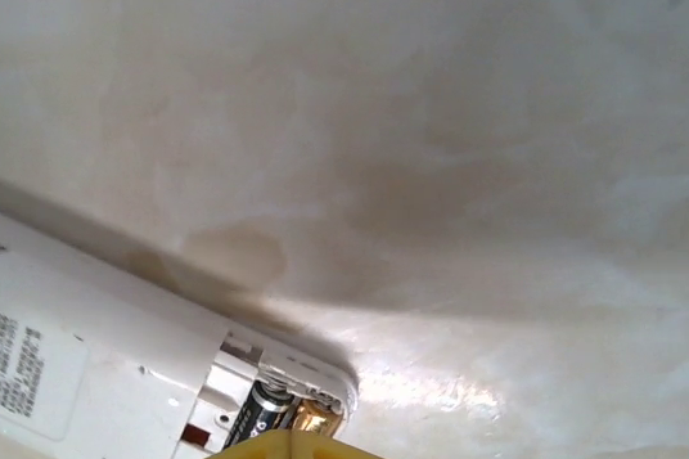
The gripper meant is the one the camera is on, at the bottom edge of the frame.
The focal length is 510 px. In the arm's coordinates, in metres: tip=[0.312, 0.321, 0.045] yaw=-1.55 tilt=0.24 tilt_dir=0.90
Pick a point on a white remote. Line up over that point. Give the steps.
White remote: at (44, 338)
Spot straight below the gripper: (309, 387)
Gap right in the picture ≈ -0.060 m
Gap up in the picture ≈ 0.012 m
Picture right, in the arm's axes = (cos(yaw), sin(yaw)) = (cos(-1.55), sin(-1.55)) = (0.021, -1.000)
Picture up, in the arm's axes = (-sin(yaw), cos(yaw)) = (1.000, 0.021)
Move = gap right · picture right + gap up · picture up = -0.060 · (0.021, -1.000) + 0.012 · (1.000, 0.021) = (0.011, 0.060) m
Target = tip + move = (0.312, 0.321) + (0.011, 0.060) = (0.323, 0.381) m
Length of the move = √(0.011² + 0.060²) = 0.061 m
Lined up before the move (within 0.02 m)? 0.061 ≥ 0.02, so no
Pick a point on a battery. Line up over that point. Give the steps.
Battery: at (268, 406)
Spot straight below the gripper: (309, 387)
Gap right in the picture ≈ -0.009 m
Gap up in the picture ≈ -0.004 m
Picture right, in the arm's axes = (cos(yaw), sin(yaw)) = (cos(-1.55), sin(-1.55)) = (0.021, -1.000)
Picture up, in the arm's axes = (-sin(yaw), cos(yaw)) = (1.000, 0.021)
Move = gap right · picture right + gap up · picture up = -0.009 · (0.021, -1.000) + (-0.004) · (1.000, 0.021) = (-0.004, 0.009) m
Target = tip + move = (0.312, 0.321) + (-0.004, 0.009) = (0.308, 0.330) m
Length of the move = √((-0.004)² + 0.009²) = 0.010 m
Lined up before the move (within 0.02 m)? 0.010 < 0.02, so yes
